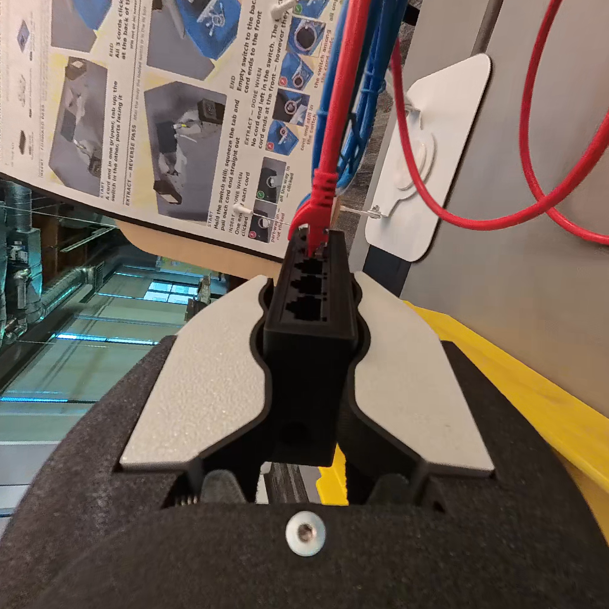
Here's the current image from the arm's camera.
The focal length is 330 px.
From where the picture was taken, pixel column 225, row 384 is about 0.079 m away.
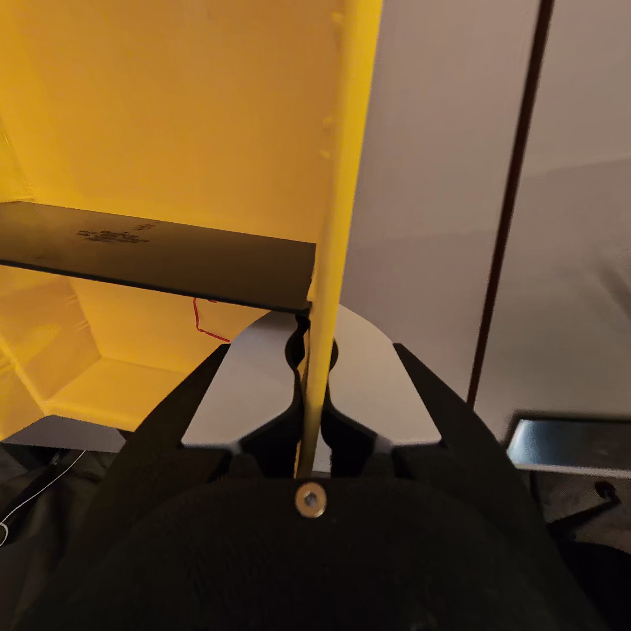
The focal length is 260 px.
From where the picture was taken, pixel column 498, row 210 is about 0.189 m away.
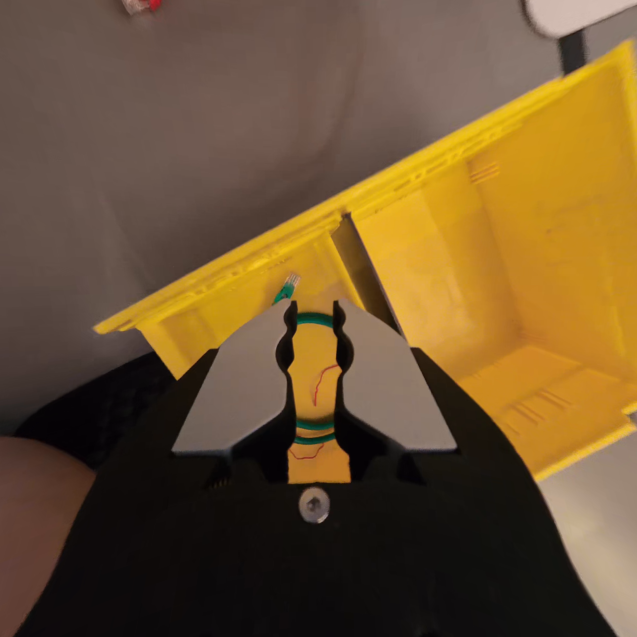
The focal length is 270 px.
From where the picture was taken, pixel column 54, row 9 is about 0.177 m away.
